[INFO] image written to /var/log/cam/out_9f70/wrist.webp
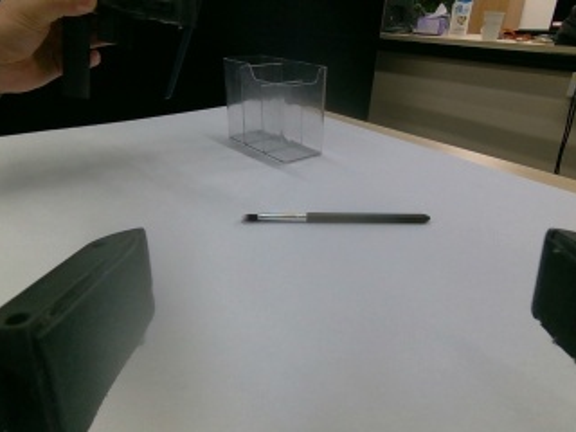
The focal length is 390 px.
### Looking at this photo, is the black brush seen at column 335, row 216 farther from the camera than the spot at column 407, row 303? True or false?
True

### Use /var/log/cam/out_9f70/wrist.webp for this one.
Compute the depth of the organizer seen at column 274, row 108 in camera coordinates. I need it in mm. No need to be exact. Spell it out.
Four hundred twenty millimetres

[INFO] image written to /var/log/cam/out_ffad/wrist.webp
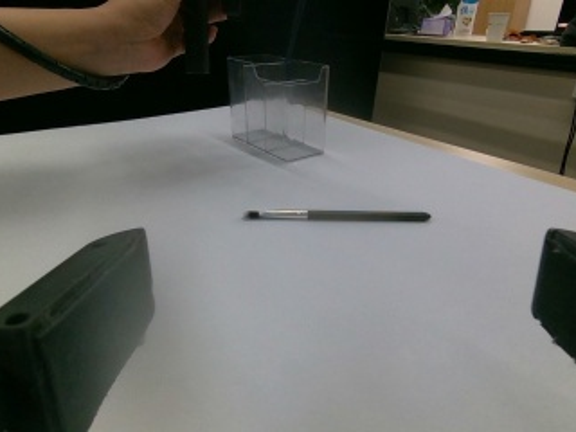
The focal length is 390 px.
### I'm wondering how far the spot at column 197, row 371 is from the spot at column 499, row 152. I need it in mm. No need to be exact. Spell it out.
One thousand five hundred fifty-four millimetres

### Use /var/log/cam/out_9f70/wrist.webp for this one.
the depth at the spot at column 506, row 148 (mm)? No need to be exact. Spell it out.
One thousand four hundred twenty-two millimetres

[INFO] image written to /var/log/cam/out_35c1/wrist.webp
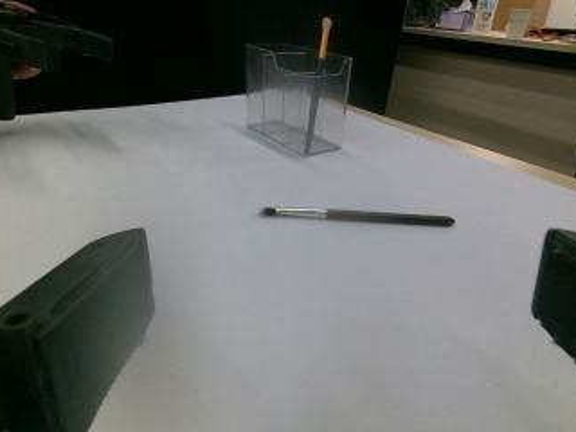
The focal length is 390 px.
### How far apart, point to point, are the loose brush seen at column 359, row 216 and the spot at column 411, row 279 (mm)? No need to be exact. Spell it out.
Seventy-seven millimetres

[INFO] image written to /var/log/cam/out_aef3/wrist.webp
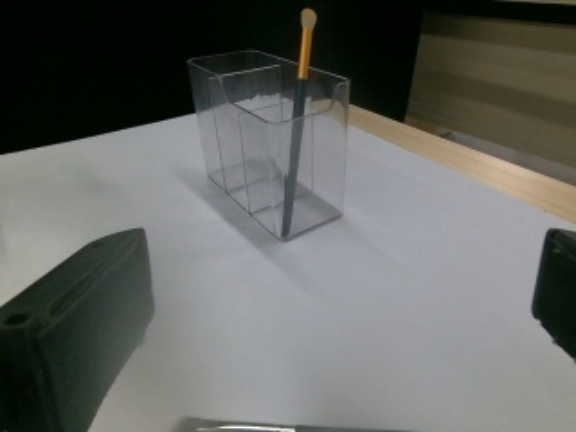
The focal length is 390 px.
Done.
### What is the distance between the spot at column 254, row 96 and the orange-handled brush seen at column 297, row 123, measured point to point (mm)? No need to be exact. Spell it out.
Seventy-three millimetres

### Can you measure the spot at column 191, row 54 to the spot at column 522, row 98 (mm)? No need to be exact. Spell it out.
One thousand one hundred nine millimetres

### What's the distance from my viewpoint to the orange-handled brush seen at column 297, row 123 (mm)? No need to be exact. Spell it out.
Two hundred thirty millimetres

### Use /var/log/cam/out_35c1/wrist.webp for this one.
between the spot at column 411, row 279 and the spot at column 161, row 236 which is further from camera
The spot at column 161, row 236

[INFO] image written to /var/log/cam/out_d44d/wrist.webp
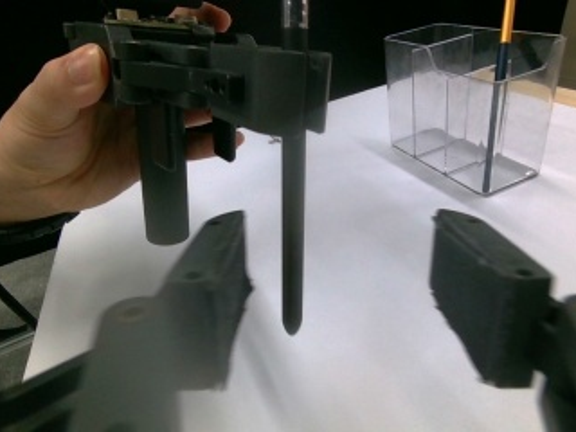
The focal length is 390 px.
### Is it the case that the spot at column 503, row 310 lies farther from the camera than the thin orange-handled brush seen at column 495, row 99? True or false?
False

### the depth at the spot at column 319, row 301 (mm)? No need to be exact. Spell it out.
Two hundred twenty-nine millimetres

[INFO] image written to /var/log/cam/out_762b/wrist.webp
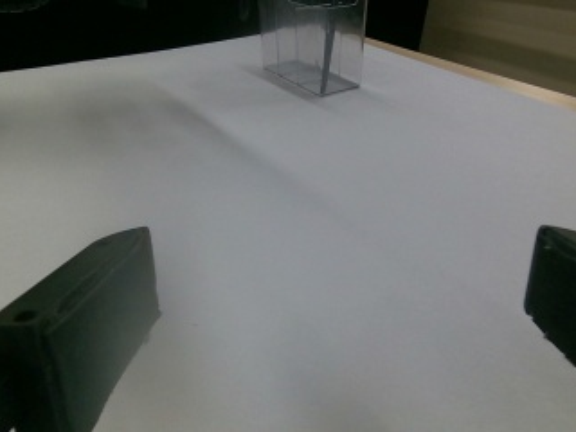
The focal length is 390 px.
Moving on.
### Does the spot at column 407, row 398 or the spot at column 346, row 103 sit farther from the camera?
The spot at column 346, row 103

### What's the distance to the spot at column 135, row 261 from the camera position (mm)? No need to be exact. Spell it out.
Eighty-one millimetres

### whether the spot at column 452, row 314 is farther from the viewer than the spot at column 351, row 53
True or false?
False

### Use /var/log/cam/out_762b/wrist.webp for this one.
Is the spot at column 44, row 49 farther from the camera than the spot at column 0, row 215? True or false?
True

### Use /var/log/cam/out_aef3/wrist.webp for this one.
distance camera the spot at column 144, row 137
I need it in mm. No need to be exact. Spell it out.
Four hundred forty-one millimetres

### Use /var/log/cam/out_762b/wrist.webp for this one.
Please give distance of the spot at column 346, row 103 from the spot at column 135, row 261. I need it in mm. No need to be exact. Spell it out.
Three hundred forty-seven millimetres

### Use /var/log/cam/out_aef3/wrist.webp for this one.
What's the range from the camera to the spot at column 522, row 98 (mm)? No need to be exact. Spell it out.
One thousand two hundred fifty-four millimetres

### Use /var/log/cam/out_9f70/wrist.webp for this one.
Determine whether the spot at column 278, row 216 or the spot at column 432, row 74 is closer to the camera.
The spot at column 278, row 216

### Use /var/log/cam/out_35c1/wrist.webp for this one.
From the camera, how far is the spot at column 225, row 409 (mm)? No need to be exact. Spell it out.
One hundred sixty-six millimetres

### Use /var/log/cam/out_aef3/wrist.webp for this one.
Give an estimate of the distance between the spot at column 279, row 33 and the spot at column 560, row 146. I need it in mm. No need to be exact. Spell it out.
One thousand eleven millimetres

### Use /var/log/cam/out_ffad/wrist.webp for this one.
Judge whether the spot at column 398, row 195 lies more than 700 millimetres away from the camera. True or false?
False

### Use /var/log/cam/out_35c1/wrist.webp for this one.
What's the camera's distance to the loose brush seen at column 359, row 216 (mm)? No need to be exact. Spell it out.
Three hundred seven millimetres

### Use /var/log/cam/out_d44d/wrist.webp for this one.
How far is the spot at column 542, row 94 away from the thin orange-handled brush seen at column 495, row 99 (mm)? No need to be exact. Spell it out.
Thirty-six millimetres

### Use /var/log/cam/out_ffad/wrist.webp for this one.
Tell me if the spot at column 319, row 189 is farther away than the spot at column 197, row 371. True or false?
True

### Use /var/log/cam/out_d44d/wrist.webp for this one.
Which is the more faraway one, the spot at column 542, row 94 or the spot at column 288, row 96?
The spot at column 542, row 94

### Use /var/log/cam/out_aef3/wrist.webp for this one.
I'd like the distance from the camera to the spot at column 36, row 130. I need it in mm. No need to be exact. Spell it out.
Five hundred ninety-six millimetres

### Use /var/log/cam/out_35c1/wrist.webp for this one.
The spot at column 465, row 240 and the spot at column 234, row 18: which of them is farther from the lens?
The spot at column 234, row 18

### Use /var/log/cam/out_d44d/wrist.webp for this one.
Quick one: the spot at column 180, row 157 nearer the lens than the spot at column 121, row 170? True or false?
True

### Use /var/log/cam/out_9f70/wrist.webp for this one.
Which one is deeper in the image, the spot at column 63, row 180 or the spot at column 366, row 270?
The spot at column 63, row 180

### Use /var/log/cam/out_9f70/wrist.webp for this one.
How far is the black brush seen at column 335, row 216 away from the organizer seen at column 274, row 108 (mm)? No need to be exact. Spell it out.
One hundred sixty-two millimetres

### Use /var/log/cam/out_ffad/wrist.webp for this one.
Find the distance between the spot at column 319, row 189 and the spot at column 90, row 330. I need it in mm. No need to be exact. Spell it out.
Three hundred eighteen millimetres

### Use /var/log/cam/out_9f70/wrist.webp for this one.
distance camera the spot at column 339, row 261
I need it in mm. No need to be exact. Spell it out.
Two hundred seventy-one millimetres

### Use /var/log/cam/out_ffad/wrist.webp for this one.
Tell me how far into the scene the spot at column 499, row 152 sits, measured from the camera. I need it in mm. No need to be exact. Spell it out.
One thousand four hundred fifty millimetres

